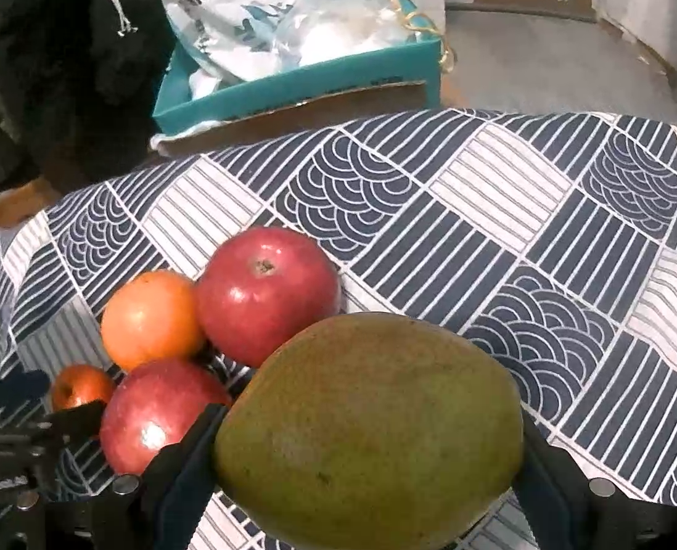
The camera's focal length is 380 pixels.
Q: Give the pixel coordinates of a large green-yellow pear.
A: (369, 440)
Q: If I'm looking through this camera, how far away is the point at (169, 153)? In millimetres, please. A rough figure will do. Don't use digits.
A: Four hundred forty-three millimetres
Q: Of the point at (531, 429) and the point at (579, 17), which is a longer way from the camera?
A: The point at (579, 17)
